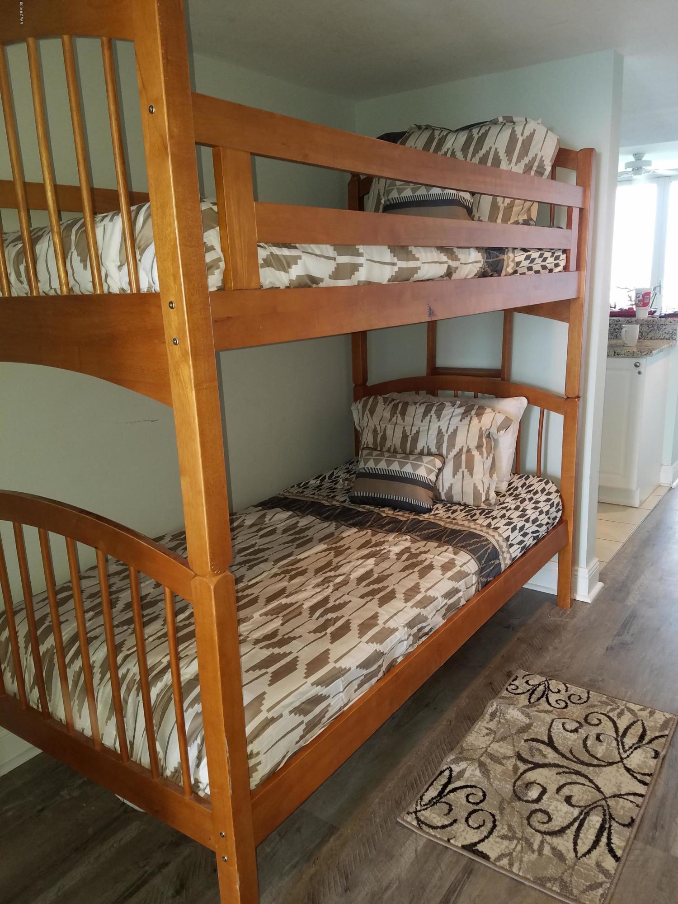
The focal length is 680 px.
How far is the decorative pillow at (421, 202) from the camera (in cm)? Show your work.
Edge pixels: (385, 197), (472, 205)
Physical size ≈ 30.9 cm
Size in the image = √((472 - 385)² + (205 - 197)²) = 87 px
Depth = focal length · physical size / size in the image = 680 · 30.9 / 87 = 241.5 cm
